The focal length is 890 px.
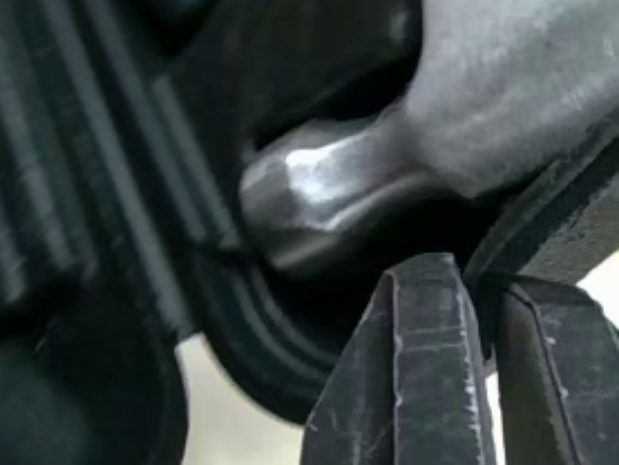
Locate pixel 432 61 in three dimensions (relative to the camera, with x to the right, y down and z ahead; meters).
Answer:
(0.016, -0.022, 0.115)

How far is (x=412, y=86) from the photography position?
0.119 meters

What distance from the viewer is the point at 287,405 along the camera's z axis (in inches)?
6.05

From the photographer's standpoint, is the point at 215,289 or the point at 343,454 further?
the point at 215,289

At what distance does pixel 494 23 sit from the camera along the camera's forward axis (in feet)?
0.352

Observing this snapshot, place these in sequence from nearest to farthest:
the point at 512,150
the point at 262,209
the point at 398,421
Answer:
1. the point at 398,421
2. the point at 512,150
3. the point at 262,209

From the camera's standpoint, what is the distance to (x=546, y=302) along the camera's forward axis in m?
0.094

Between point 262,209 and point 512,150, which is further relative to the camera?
point 262,209

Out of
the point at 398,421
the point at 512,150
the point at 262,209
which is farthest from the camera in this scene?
the point at 262,209

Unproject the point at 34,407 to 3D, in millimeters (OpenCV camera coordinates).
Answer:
(-41, 26, 138)

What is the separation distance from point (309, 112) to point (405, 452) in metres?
0.079

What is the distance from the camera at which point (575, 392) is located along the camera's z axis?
75mm

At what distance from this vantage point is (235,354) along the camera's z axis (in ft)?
0.507

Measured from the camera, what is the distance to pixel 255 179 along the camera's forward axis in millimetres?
142

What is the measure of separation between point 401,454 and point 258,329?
0.289 feet

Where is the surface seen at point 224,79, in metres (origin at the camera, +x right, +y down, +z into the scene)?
(-0.014, -0.026, 0.153)

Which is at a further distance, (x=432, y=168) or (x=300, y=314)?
(x=300, y=314)

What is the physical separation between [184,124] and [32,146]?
25 mm

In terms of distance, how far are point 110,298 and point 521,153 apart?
0.239ft

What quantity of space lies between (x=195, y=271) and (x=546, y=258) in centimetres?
6.7

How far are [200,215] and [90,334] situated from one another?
2.6 centimetres

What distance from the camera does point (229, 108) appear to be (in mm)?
151

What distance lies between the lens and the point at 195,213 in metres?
0.154
